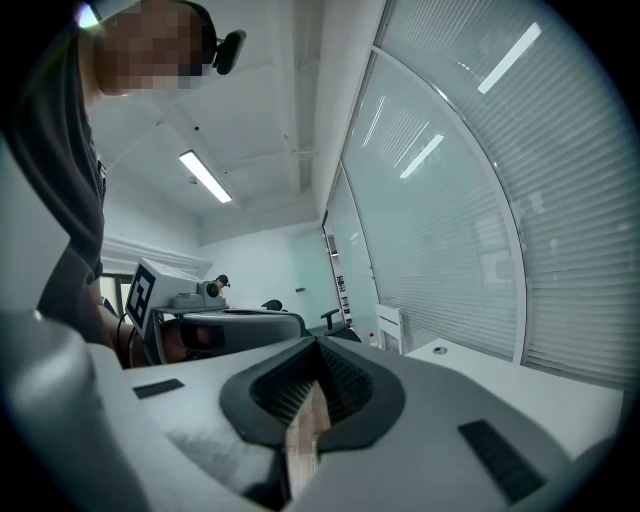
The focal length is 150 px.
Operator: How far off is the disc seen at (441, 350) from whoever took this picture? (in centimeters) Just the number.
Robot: 48.7
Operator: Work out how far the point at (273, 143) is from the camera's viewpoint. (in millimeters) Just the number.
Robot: 2191
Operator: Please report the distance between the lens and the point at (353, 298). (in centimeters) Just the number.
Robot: 202.4
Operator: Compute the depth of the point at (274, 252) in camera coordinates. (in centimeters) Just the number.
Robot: 337.6
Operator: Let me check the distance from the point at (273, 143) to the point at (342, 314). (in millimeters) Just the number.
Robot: 3628
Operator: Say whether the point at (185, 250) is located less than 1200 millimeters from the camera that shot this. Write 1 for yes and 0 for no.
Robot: 0
